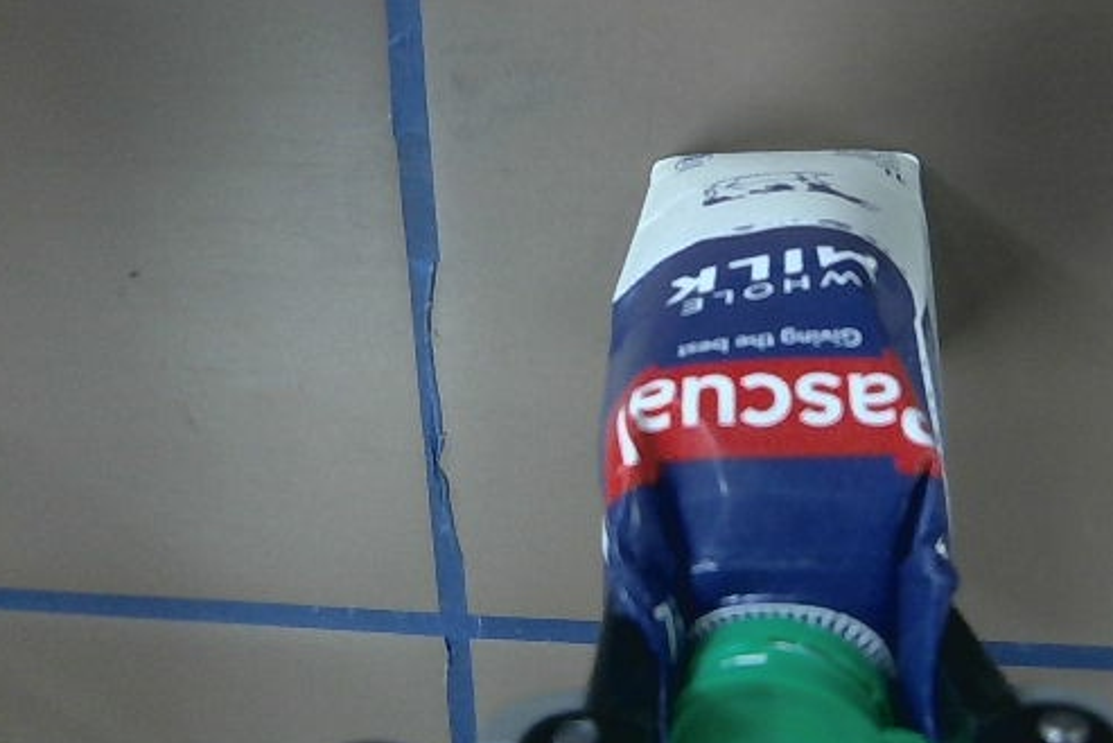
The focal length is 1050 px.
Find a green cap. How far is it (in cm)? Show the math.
Location: (782, 707)
Edges: (676, 710), (890, 710)
Size in the image = 890 − 676 = 214 px
Real size ≈ 2.7 cm
Depth = focal length × real size ÷ size in the image = 1050 × 2.7 ÷ 214 = 13.2 cm
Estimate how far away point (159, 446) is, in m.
0.348
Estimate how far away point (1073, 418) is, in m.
0.322
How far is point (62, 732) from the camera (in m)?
0.400
